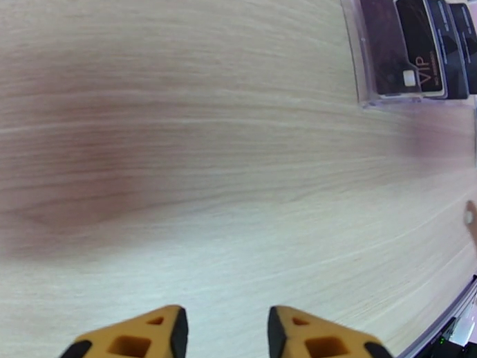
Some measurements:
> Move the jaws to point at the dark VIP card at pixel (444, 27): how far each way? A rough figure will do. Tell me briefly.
That's 7 inches to the right and 5 inches up.
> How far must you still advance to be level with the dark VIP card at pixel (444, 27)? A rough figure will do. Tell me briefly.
5 inches in the pointing direction.
